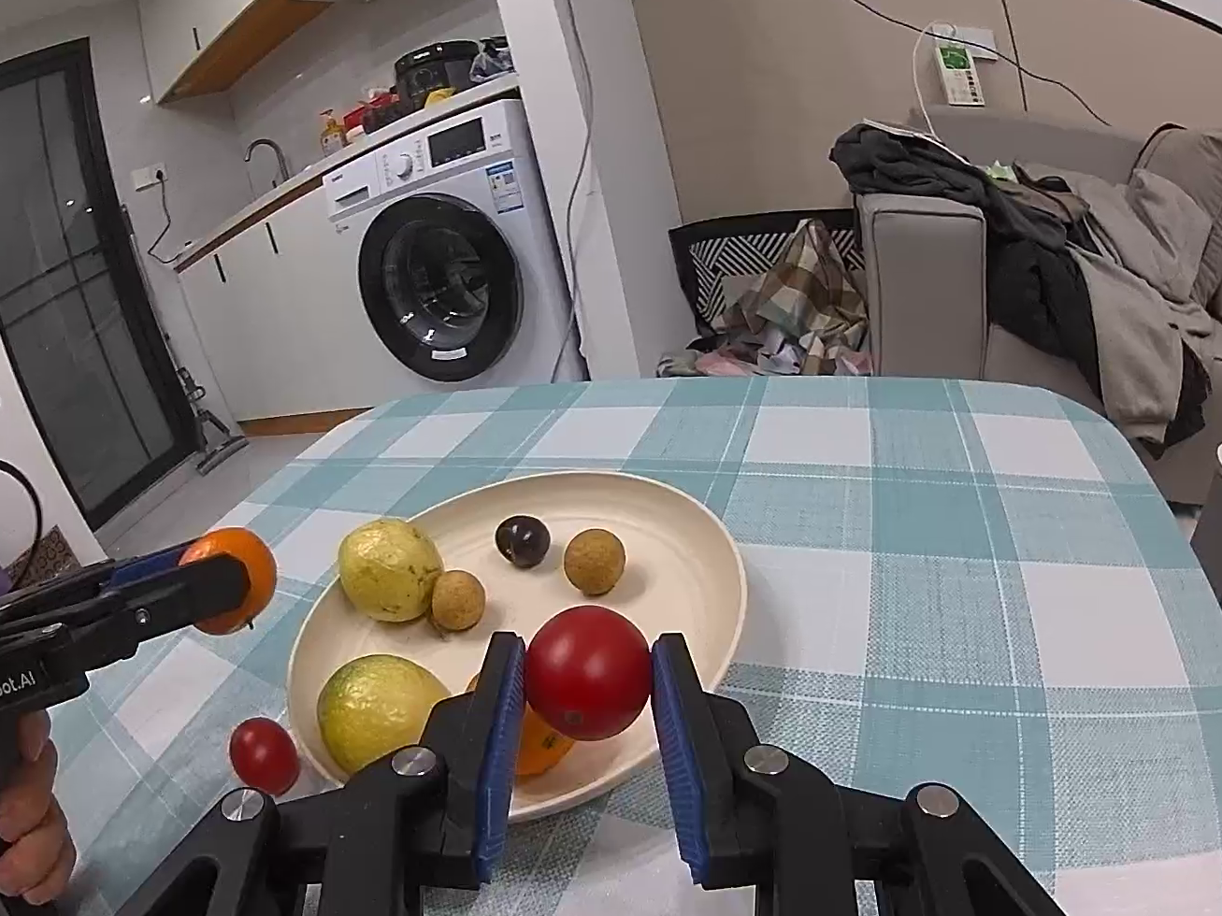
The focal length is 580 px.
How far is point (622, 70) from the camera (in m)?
1.083
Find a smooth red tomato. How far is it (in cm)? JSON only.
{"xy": [588, 686], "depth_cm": 11.0}
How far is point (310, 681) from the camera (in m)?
0.221
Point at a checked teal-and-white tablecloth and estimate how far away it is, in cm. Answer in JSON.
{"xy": [981, 616], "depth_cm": 19.1}
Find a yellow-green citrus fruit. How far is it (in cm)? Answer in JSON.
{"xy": [389, 569], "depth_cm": 24.1}
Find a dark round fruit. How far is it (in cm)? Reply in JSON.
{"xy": [523, 541], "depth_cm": 27.2}
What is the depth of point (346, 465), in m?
0.465
